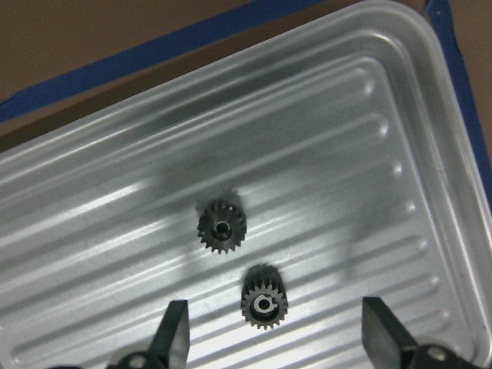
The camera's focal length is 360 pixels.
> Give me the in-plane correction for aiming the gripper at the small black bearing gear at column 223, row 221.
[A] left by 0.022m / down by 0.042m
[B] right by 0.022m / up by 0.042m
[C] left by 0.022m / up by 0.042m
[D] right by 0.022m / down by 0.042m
C
